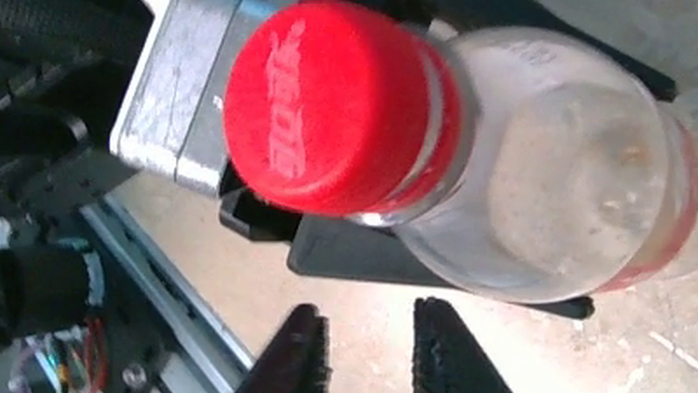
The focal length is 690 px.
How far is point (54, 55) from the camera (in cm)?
20.1
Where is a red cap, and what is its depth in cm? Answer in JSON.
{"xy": [321, 103], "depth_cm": 8.8}
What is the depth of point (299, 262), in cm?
18.2
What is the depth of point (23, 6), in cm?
18.4
